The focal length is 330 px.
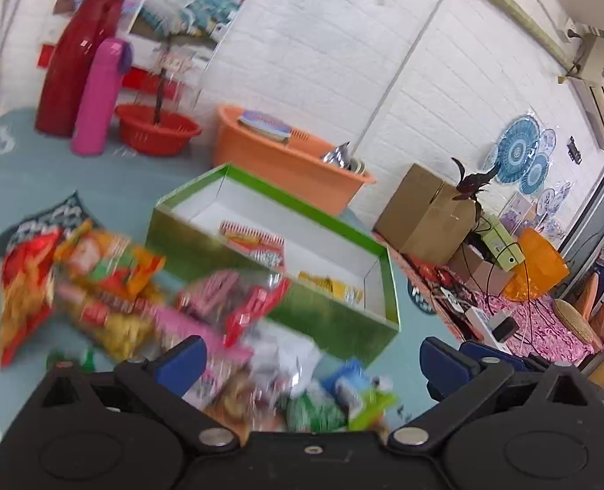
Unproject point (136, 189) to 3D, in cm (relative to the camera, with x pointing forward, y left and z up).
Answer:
(44.0, 24.4, 8.4)

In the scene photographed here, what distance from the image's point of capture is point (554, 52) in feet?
2.594

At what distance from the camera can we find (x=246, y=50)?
62.9cm

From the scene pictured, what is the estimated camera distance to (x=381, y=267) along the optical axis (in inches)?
18.57

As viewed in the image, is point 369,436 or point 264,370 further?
point 264,370

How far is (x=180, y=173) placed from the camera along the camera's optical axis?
0.554m

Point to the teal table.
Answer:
(4, 189)

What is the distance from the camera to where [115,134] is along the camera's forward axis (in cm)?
57.1

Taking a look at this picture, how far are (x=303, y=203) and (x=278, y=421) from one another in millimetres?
332

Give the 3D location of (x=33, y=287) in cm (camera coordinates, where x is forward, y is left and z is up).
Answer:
(15.9, 17.3, -2.5)

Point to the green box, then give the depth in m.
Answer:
[350,327], 0.320 m

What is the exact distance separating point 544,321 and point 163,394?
168.7 cm

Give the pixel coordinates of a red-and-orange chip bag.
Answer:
[24,287]

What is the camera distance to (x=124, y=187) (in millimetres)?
429

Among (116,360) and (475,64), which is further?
(475,64)

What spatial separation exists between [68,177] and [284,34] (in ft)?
1.765

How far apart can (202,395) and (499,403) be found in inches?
6.94

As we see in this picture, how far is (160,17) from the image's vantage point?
504mm

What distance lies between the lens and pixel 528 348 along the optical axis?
0.861 m

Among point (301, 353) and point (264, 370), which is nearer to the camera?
point (264, 370)
